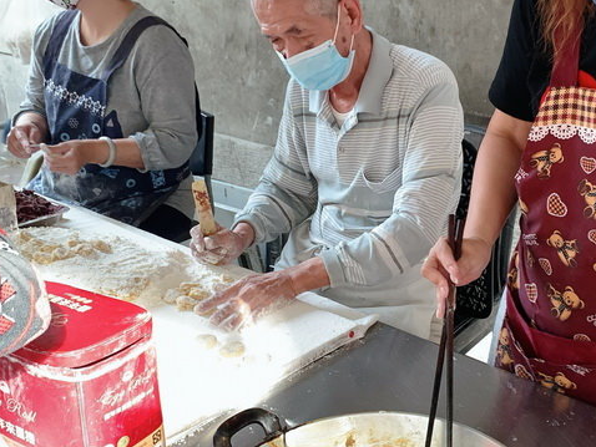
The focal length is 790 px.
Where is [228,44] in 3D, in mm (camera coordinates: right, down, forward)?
(-360, -957, 4283)

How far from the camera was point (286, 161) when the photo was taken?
8.26 ft

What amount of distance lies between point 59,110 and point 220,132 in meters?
1.54

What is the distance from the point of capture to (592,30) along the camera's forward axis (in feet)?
4.54

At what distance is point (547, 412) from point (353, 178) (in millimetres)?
1107

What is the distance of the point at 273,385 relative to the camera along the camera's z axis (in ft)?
5.03

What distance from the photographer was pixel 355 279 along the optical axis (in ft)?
6.85

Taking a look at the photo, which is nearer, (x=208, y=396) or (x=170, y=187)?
(x=208, y=396)

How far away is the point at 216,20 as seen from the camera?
430 cm

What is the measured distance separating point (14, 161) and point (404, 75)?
7.03 ft

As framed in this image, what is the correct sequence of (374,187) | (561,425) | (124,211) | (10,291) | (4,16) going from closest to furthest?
(10,291)
(561,425)
(374,187)
(124,211)
(4,16)

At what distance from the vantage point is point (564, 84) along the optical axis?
4.61 feet

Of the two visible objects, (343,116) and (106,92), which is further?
(106,92)

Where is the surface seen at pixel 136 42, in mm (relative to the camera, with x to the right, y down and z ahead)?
(-566, -644, 2903)

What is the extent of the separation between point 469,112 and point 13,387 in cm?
261

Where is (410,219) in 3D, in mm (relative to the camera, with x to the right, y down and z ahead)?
(308, -10, 2136)

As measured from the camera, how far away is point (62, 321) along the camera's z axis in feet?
3.42

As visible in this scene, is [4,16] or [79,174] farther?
[4,16]

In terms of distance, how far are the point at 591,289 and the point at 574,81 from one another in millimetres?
393

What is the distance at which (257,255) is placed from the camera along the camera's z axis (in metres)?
2.86

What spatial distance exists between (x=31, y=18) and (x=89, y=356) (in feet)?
15.4

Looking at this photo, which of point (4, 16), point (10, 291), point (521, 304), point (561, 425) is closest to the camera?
point (10, 291)

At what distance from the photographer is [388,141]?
227 cm
